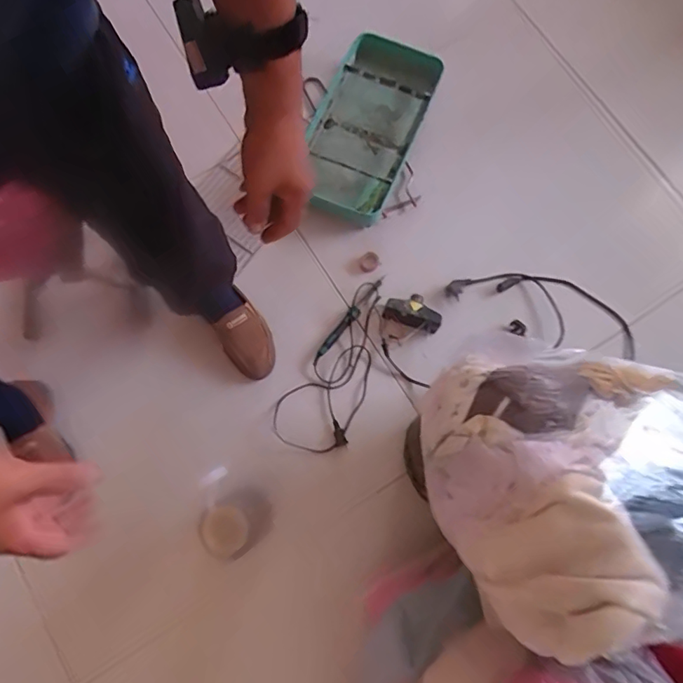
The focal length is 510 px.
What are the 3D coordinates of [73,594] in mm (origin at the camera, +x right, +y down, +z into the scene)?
(-519, 490, 984)

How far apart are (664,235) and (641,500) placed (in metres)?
0.914

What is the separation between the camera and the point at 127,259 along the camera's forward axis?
0.755 meters

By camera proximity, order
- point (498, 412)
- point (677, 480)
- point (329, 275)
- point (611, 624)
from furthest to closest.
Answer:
1. point (329, 275)
2. point (498, 412)
3. point (677, 480)
4. point (611, 624)

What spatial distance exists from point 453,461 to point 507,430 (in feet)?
0.269

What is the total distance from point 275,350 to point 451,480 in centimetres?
50.8

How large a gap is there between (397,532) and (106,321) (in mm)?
703

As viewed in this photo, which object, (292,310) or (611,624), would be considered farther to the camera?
(292,310)

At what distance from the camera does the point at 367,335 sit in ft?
3.460

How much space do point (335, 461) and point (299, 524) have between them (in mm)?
153

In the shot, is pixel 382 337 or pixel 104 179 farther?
pixel 382 337

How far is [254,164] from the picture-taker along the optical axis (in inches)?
18.74

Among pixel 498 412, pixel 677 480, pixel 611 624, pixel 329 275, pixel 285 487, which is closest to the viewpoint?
pixel 611 624

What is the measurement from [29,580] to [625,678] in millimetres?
979

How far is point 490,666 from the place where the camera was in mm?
610

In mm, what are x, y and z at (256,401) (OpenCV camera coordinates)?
(-172, 121, 1025)

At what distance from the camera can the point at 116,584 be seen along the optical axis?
1.044 meters

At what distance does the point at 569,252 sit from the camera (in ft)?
5.067

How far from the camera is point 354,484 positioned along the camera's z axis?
98.6cm

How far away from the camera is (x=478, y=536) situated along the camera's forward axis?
1.986 feet

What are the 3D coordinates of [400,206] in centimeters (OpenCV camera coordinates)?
(13.3, -30.3, 114.2)

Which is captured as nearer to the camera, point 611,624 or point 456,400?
point 611,624

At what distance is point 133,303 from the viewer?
1.060 m
